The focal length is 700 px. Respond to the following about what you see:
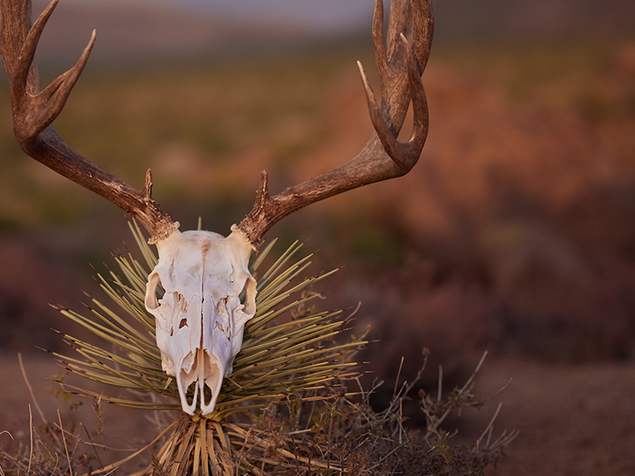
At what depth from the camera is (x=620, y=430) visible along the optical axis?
236 inches

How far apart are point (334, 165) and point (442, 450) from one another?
12.4 metres

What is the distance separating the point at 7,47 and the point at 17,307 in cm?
721

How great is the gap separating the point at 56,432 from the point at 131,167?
25248mm

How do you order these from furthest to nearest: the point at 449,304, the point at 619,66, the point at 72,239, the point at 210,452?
the point at 619,66, the point at 72,239, the point at 449,304, the point at 210,452

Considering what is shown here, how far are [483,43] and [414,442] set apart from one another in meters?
62.2

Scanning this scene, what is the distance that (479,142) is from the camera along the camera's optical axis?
45.3 ft

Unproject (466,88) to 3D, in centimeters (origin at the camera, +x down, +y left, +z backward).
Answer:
(-385, -374, -1840)

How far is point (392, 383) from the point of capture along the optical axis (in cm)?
595

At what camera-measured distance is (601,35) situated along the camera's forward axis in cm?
6250

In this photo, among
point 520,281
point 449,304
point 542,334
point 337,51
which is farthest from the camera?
point 337,51

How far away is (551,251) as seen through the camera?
11893 mm

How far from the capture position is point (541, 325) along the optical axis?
8977 mm

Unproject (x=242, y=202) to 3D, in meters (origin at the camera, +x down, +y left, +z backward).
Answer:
(-0.95, 2.02, -18.68)

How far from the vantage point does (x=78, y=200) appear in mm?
22038

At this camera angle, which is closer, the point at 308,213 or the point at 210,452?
the point at 210,452

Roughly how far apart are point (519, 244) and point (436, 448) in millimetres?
9115

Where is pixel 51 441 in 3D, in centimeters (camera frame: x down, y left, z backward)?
(100, 130, -339)

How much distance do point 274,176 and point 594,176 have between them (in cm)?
736

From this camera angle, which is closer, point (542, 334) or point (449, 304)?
point (449, 304)

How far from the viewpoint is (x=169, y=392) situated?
2957 mm

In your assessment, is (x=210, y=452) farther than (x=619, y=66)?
No

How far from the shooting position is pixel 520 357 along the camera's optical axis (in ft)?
28.1
